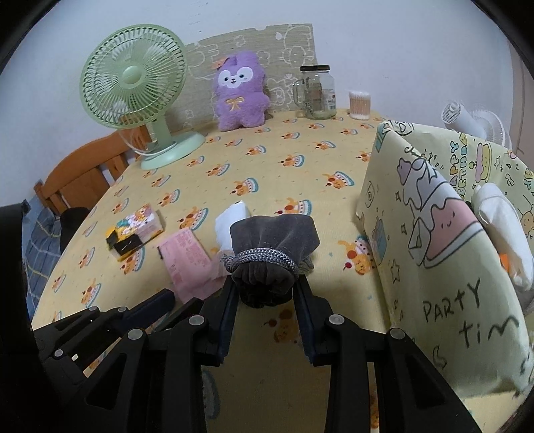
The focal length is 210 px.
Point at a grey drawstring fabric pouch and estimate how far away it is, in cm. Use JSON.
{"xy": [269, 247], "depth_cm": 10.8}
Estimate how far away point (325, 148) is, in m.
0.314
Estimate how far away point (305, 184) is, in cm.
24.5
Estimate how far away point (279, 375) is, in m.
0.106
